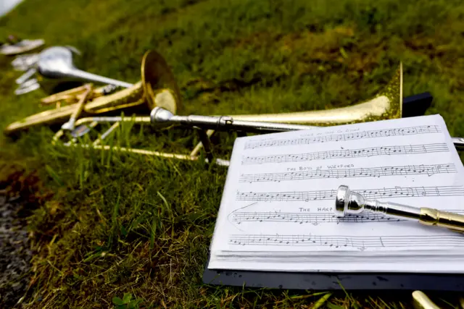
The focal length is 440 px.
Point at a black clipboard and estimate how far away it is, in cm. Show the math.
Position in the image: (344, 279)
Edge pixels: (207, 284), (462, 275)
Size in the image = √((462 - 207)² + (284 - 275)²) = 255 px
Actual size ≈ 33.5 cm
Depth = focal length · actual size / size in the image = 440 · 33.5 / 255 = 57.8 cm
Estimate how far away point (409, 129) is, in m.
0.67
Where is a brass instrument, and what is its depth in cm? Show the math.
Position in the image: (332, 116)
Edge pixels: (54, 139), (402, 104)
Size in the image = √((402 - 54)² + (139 - 104)²) = 350 px
Actual size ≈ 64.3 cm
Depth = focal length · actual size / size in the image = 440 · 64.3 / 350 = 80.8 cm
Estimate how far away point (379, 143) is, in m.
0.67
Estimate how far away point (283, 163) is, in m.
0.71
